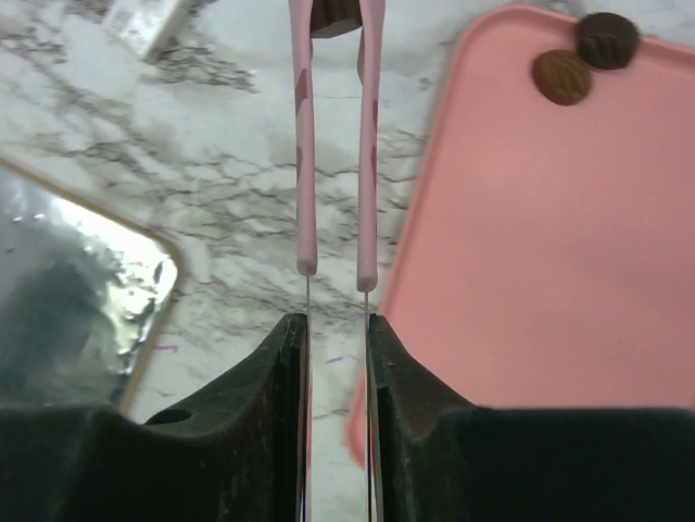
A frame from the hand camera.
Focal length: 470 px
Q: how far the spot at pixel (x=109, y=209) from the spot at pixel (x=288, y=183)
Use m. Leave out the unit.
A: 0.123
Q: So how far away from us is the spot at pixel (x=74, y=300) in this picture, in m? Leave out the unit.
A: 0.328
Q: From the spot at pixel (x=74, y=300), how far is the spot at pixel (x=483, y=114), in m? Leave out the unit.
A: 0.298
